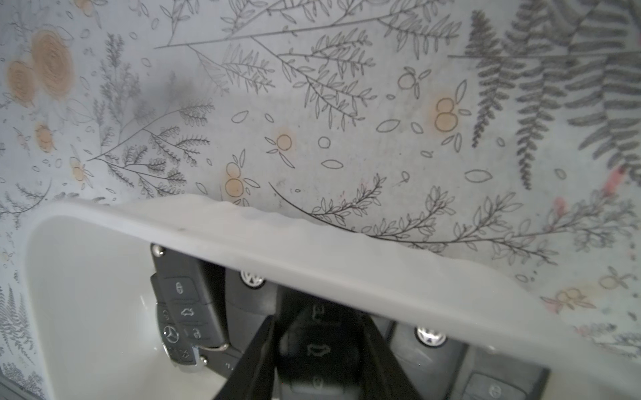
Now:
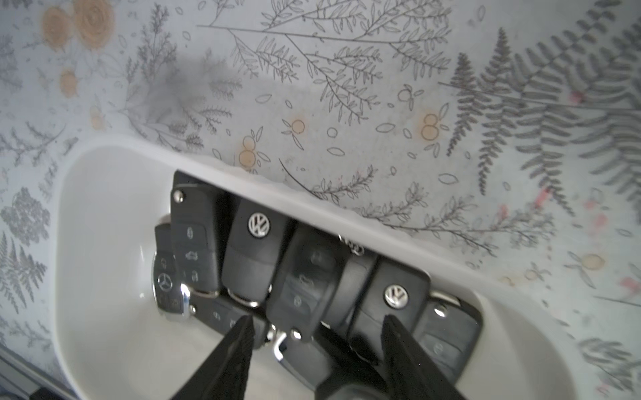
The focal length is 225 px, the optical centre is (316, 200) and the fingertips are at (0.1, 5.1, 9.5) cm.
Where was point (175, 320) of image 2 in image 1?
[189, 371]
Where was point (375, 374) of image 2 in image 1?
out of view
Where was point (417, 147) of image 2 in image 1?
[431, 142]
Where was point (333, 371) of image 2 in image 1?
out of view
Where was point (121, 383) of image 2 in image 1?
out of view
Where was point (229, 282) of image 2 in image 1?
[233, 339]
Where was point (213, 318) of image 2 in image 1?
[226, 369]
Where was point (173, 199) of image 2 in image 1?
[153, 253]
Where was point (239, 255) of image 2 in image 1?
[240, 311]
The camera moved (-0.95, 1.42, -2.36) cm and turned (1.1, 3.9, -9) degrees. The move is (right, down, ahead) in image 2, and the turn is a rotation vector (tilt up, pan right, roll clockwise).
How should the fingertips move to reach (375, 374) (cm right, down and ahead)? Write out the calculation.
Match in image 1: out of view, so can't triangulate
Estimated depth: about 13.9 cm
Right of the camera: about 3.6 cm
Down from the camera: about 10.1 cm
Offset = (right, down, depth) - fingertips = (3.6, 10.1, 13.9) - (0.1, 5.1, 9.5) = (3.5, 5.0, 4.4) cm
Is that point where the fingertips would close? no
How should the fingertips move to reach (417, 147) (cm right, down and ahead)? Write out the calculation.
Match in image 1: (431, 142)
Lens distortion: small
Without the rotation = (431, 142) rotated by (-1.1, -3.9, 9) degrees = (419, 165)
Parallax in y = 165 - 147 = 18 px
Pixels from centre = 165 - 200 = -35 px
Depth = (focal length * move down - pixels from centre * move ahead) / parallax = (225 * 1.42 - (-35) * (-2.36)) / 18 = (319.5 - 82.6) / 18 = 236.9 / 18 = 13.2 cm
Right of the camera: about 5.9 cm
Down from the camera: about -2.9 cm
Offset = (right, down, depth) - fingertips = (5.9, -2.9, 13.2) - (0.1, 5.1, 9.5) = (5.8, -8.0, 3.7) cm
Is that point where the fingertips would close? no
